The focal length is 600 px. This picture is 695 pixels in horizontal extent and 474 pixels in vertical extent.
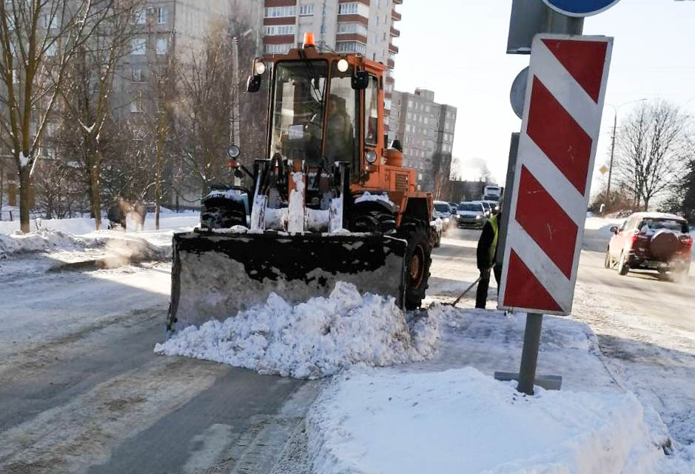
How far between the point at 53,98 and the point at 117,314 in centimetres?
831

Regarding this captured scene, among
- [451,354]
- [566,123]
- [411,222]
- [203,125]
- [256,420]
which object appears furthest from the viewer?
[203,125]

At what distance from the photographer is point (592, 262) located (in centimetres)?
2005

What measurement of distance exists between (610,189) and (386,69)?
5617cm

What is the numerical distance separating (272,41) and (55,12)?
52126 millimetres

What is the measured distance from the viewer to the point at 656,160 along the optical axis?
56531mm

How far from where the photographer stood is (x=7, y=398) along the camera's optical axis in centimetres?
386

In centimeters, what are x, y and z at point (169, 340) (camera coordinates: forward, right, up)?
(527, -155, -90)

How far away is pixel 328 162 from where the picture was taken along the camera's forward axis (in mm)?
7594

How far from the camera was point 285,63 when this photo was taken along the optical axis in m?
7.99

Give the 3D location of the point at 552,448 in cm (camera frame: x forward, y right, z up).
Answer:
(262, 89, -91)

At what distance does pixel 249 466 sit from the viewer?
10.3ft

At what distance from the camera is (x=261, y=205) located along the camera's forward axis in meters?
6.77

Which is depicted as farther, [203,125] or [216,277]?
[203,125]

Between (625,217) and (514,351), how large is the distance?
48221 millimetres

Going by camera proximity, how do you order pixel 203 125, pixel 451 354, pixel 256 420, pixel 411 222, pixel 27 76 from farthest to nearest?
pixel 203 125
pixel 27 76
pixel 411 222
pixel 451 354
pixel 256 420

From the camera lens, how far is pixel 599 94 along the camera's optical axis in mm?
3170

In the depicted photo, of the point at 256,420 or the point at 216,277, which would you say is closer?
the point at 256,420

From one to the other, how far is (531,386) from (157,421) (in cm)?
222

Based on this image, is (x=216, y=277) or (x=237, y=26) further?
(x=237, y=26)

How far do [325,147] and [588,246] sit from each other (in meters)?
24.4

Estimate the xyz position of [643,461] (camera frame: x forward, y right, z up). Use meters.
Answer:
(3.11, 1.52, -1.15)

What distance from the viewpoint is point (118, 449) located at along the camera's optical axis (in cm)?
323
